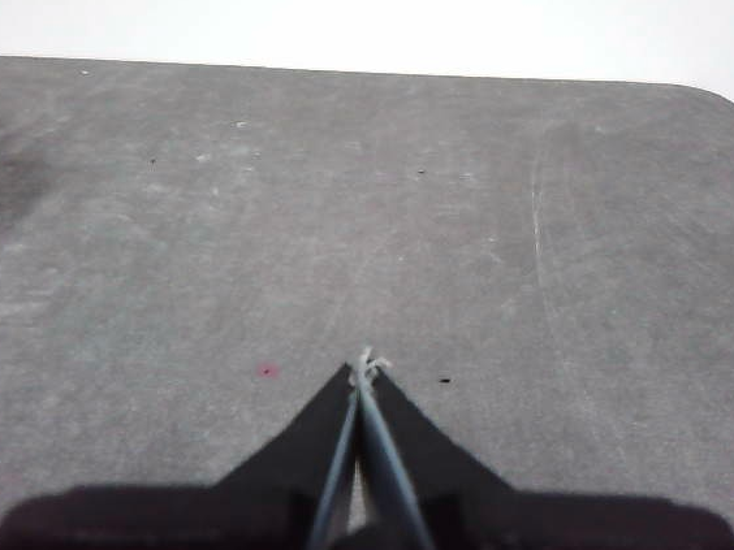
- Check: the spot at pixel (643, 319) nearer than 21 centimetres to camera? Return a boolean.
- false
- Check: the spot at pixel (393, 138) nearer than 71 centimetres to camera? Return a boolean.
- true
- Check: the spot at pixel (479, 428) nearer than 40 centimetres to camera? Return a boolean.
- true
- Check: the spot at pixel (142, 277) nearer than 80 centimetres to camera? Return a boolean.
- true
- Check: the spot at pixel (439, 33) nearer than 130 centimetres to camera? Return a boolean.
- true
